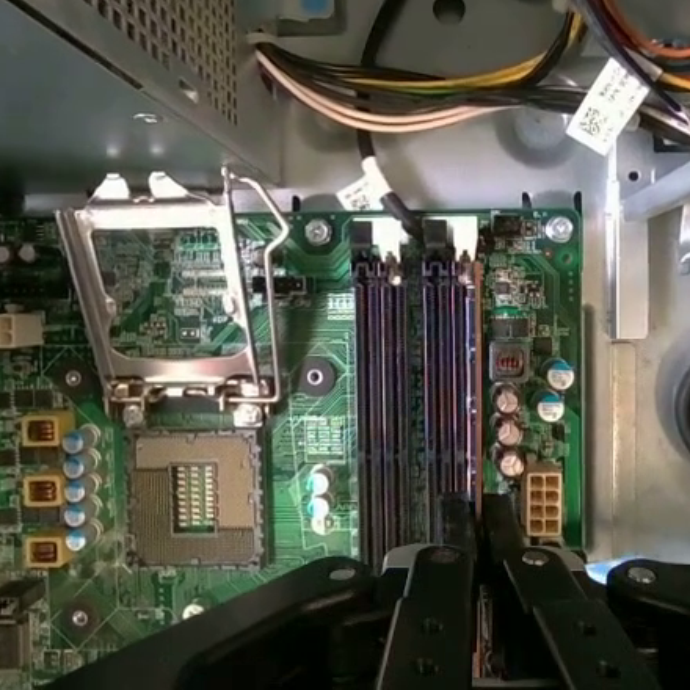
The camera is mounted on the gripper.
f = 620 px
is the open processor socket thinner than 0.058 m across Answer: yes
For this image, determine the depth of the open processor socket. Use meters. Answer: 0.188
